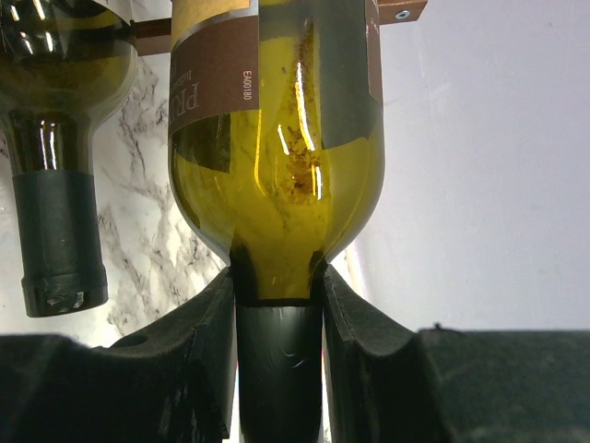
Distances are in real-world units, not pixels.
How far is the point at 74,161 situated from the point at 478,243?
29.7 centimetres

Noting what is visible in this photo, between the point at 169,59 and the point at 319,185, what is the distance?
22.6cm

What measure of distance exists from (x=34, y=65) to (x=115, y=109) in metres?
0.038

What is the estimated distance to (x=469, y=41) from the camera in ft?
0.887

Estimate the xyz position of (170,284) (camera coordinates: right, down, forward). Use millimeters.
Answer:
(-93, 44, 261)

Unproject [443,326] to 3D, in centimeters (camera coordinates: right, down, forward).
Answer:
(14.3, 10.0, 35.2)

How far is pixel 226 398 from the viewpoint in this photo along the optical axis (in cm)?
10.7

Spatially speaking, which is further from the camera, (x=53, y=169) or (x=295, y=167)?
(x=53, y=169)

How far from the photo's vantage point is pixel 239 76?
94 mm

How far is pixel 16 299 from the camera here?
20.3 cm

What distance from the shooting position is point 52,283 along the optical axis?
13.7cm

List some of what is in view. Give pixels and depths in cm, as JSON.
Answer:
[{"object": "green shoulder", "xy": [277, 156], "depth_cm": 9.7}]

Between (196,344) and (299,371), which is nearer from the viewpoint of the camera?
(196,344)

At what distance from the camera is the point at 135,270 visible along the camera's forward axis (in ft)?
0.806

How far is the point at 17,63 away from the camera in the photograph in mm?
125

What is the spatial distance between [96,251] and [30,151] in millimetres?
45

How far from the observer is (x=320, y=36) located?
0.098m

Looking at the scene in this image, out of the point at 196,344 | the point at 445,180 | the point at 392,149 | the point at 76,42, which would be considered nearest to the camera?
the point at 196,344
